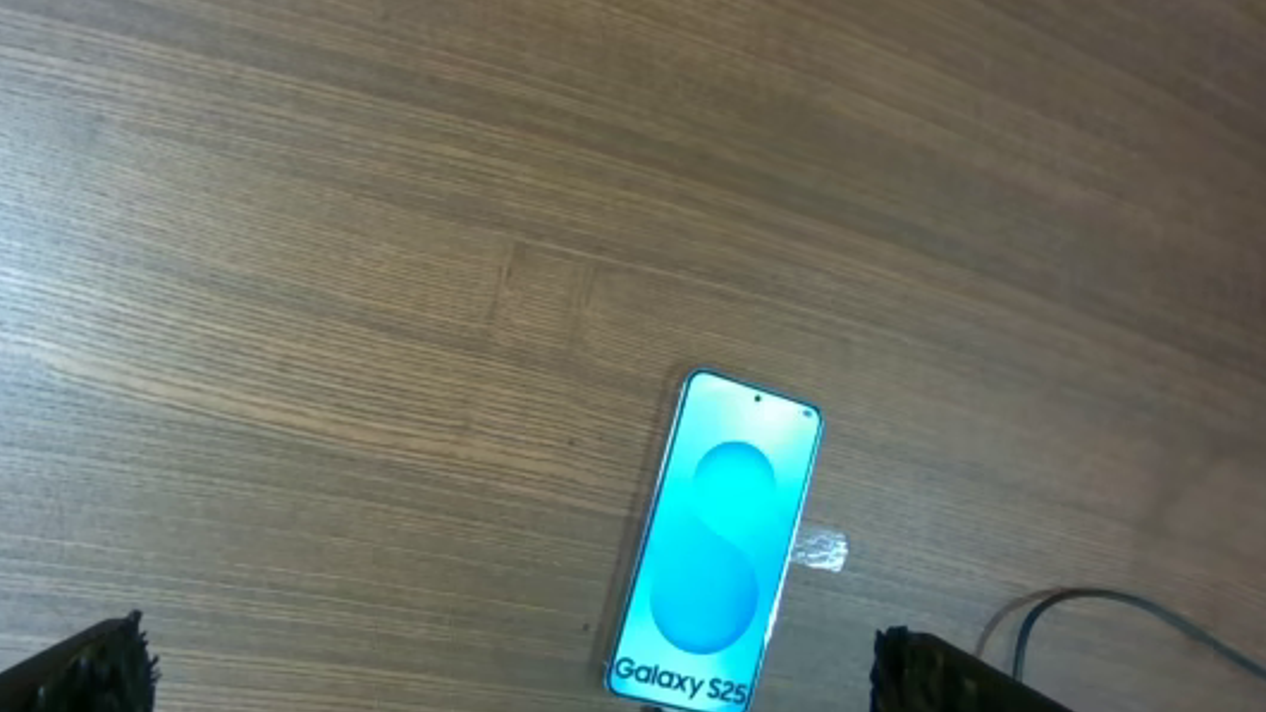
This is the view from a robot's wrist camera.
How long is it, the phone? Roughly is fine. 0.15 meters
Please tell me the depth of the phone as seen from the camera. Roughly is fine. 0.35 meters
